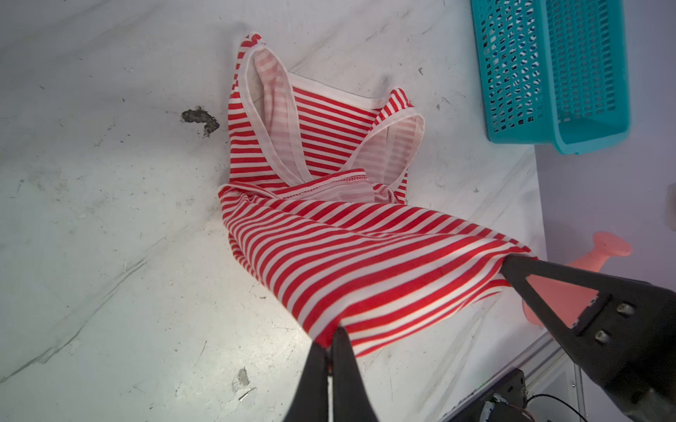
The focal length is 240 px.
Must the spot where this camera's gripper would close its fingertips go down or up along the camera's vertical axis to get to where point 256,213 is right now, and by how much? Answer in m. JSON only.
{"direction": "up", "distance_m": 0.047}

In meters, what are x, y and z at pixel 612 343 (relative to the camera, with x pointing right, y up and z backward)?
(0.173, -0.078, -0.147)

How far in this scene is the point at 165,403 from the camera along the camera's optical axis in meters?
0.21

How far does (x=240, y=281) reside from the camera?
243 millimetres

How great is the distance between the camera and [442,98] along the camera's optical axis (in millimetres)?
366

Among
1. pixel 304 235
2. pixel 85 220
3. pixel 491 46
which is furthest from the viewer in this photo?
pixel 491 46

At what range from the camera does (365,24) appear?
30.9 centimetres

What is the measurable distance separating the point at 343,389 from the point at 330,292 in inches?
1.55

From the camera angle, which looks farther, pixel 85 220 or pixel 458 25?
pixel 458 25

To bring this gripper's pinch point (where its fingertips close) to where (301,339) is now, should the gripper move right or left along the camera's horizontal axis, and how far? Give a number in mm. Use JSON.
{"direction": "left", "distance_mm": 34}

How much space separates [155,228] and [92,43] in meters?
0.15

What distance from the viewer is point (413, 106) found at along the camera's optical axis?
1.029 feet

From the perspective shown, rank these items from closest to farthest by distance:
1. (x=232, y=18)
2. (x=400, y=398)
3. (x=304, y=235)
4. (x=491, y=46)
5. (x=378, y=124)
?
1. (x=304, y=235)
2. (x=232, y=18)
3. (x=378, y=124)
4. (x=400, y=398)
5. (x=491, y=46)

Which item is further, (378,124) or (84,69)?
(378,124)

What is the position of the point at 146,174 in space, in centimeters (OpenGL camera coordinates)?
(-16.5, 2.8, -21.2)

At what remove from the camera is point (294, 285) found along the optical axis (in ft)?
0.36

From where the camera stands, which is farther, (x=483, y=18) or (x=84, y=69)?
(x=483, y=18)

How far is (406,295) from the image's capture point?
112 mm

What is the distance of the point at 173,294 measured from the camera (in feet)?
0.72

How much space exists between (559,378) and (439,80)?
2.019ft

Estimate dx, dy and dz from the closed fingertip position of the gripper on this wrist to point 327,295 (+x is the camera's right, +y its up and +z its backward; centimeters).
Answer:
(-0.1, 1.6, -0.6)

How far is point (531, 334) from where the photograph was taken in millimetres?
458

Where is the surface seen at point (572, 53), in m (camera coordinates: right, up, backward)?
(0.447, 0.268, -0.440)

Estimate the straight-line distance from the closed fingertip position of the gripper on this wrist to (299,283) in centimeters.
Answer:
2.7

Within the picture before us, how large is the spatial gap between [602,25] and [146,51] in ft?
2.22

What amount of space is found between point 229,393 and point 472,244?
26.0 centimetres

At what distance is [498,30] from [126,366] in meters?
0.59
